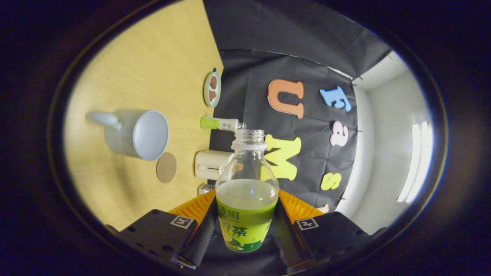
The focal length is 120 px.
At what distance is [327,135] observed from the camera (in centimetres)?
89.1

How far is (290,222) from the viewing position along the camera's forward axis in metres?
0.068

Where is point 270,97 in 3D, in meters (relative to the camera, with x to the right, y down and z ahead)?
(0.150, -0.344, 0.804)

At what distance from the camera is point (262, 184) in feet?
0.317

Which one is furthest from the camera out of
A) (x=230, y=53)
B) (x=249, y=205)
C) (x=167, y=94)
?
(x=230, y=53)

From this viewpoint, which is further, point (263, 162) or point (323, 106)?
point (323, 106)

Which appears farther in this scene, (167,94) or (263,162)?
(167,94)

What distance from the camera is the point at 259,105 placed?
80.2 centimetres

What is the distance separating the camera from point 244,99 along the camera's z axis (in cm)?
78.4

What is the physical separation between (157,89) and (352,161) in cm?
156.1

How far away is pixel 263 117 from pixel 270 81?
320mm

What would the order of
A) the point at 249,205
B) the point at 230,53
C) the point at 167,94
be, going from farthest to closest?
the point at 230,53, the point at 167,94, the point at 249,205

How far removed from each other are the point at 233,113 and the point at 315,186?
965 millimetres

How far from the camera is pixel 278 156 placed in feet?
2.809

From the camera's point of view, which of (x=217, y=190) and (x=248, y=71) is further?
(x=248, y=71)

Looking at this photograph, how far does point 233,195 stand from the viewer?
9.2cm

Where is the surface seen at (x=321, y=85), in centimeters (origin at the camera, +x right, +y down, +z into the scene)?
(63.7, -55.3, 84.7)

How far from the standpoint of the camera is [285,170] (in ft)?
2.855

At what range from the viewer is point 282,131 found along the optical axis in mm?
842

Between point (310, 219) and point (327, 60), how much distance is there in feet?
4.225

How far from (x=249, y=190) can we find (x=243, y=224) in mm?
44

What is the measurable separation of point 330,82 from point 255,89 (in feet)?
2.521

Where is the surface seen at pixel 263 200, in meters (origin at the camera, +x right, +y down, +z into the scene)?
(0.012, 0.057, 0.090)
